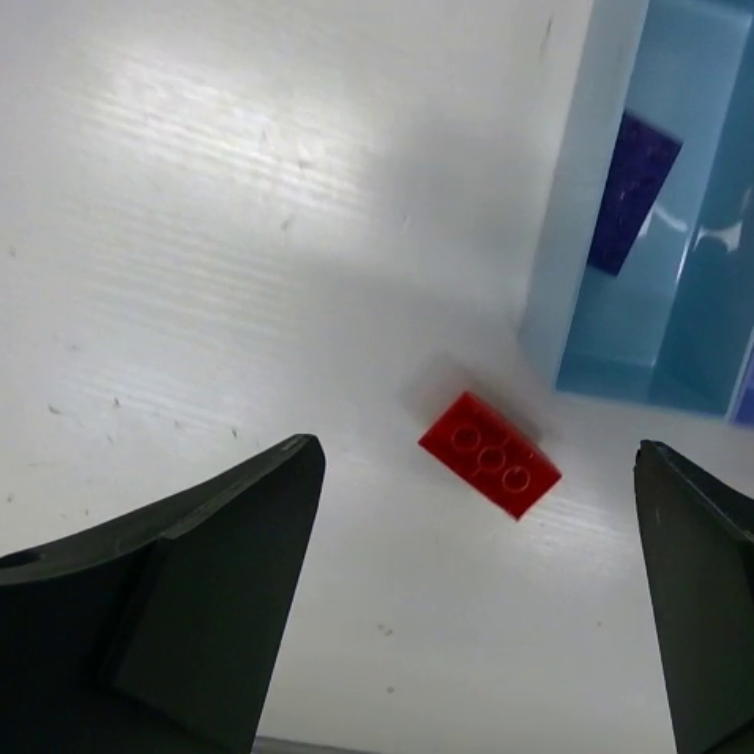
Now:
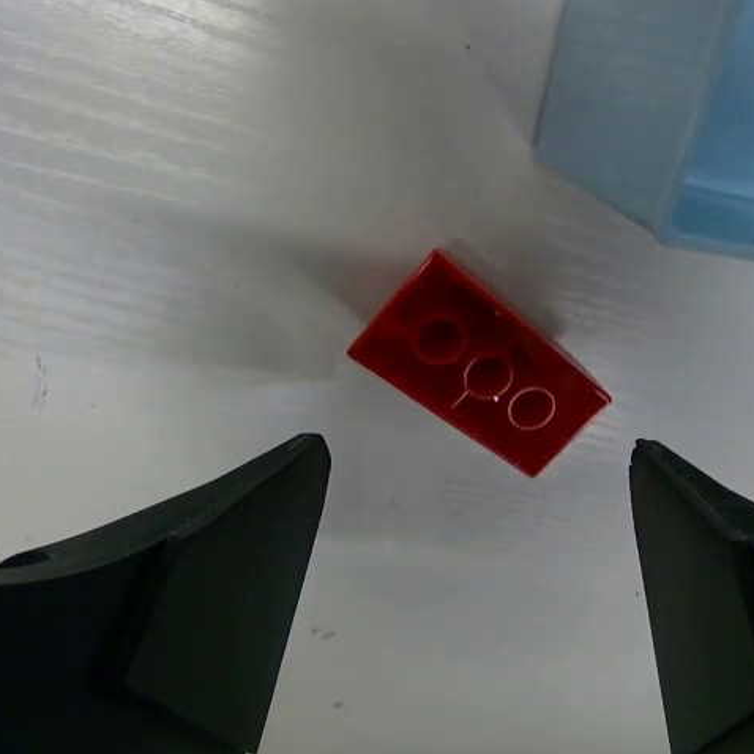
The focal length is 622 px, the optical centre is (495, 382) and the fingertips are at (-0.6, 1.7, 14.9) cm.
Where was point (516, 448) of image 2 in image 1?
[507, 502]
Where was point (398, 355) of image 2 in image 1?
[443, 445]
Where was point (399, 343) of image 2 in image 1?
[444, 438]
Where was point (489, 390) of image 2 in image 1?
[492, 467]
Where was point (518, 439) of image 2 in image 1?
[508, 497]
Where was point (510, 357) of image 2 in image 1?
[503, 449]
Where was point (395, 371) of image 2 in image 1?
[441, 453]
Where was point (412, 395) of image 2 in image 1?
[450, 467]
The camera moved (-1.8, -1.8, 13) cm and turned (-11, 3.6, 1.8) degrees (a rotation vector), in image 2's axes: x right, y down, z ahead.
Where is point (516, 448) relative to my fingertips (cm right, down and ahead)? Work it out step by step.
Match in image 1: (507, 502)
Lens distortion: small
Without the rotation = (507, 502) rotated by (11, -3.6, -1.8) degrees = (470, 381)
Parallax in y = 381 - 448 = -67 px
Pixels from centre = 381 - 382 = -1 px
Depth = (focal length · move down - pixels from centre · move ahead) / parallax = (622 · (-1.8) - (-1) · 13) / (-67) = (-1119.6 - (-13)) / (-67) = -1106.6 / (-67) = 16.5 cm
Right of the camera = (x - centre x) · depth / focal length = (516 - 495) · 16.5 / 622 = 0.6 cm
Down from the camera = (y - centre y) · depth / focal length = (448 - 382) · 16.5 / 622 = 1.8 cm
From the fingertips = (right, down, depth) - fingertips = (0.6, 1.8, 16.5) - (-0.6, 1.7, 14.9) = (1.2, 0.1, 1.6) cm
Would closing now pinch that exact spot? maybe
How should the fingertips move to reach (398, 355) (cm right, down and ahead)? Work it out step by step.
Match in image 1: (443, 445)
Lens distortion: small
Without the rotation = (443, 445) rotated by (11, -3.6, -1.8) degrees = (403, 327)
Parallax in y = 327 - 355 = -28 px
Pixels from centre = 327 - 382 = -55 px
Depth = (focal length · move down - pixels from centre · move ahead) / parallax = (622 · (-1.8) - (-55) · 13) / (-28) = (-1119.6 - (-715)) / (-28) = -404.6 / (-28) = 14.5 cm
Right of the camera = (x - centre x) · depth / focal length = (398 - 495) · 14.5 / 622 = -2.3 cm
Down from the camera = (y - centre y) · depth / focal length = (355 - 382) · 14.5 / 622 = -0.6 cm
From the fingertips = (right, down, depth) - fingertips = (-2.3, -0.6, 14.5) - (-0.6, 1.7, 14.9) = (-1.7, -2.3, -0.4) cm
Would closing now pinch that exact spot? no
